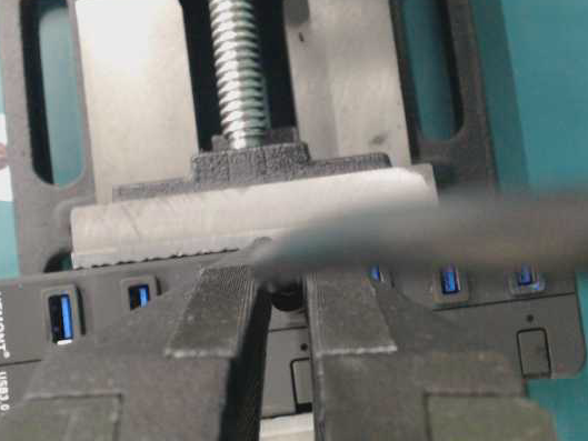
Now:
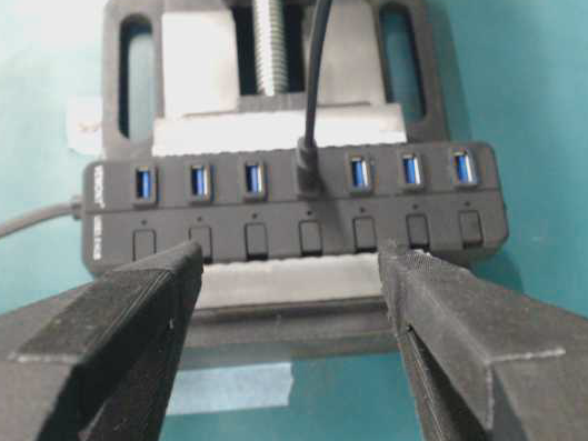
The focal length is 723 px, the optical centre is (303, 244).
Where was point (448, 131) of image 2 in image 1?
[492, 149]
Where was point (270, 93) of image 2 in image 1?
[240, 143]
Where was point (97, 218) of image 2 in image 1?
[0, 373]
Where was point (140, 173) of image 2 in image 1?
[56, 300]
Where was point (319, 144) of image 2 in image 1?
[315, 235]
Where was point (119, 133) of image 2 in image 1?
[36, 177]
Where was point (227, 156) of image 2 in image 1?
[181, 262]
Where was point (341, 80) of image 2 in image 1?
[343, 98]
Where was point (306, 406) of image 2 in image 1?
out of view
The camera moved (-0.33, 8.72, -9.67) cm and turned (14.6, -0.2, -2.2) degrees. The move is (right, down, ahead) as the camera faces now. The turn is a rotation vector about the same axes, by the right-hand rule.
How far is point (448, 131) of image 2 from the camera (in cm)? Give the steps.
Same point in image 1: (492, 149)
Lens distortion: small
With the camera's turn undone = (492, 149) rotated by (-14.6, 0.2, 2.2) degrees = (495, 342)
Parallax in y = 342 − 131 = 211 px
Pixels from centre = 342 − 244 = 98 px
Depth = (focal length × move down − pixels from centre × move ahead) / parallax = (723 × 8.72 − 98 × (-9.67)) / 211 = (6304.56 − (-947.66)) / 211 = 7252.22 / 211 = 34.4 cm
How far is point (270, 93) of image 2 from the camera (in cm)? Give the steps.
Same point in image 1: (240, 143)
Lens distortion: small
With the camera's turn undone = (240, 143) rotated by (-14.6, 0.2, 2.2) degrees = (243, 326)
Parallax in y = 326 − 93 = 233 px
Pixels from centre = 326 − 244 = 82 px
Depth = (focal length × move down − pixels from centre × move ahead) / parallax = (723 × 8.72 − 82 × (-9.67)) / 233 = (6304.56 − (-792.94)) / 233 = 7097.5 / 233 = 30.5 cm
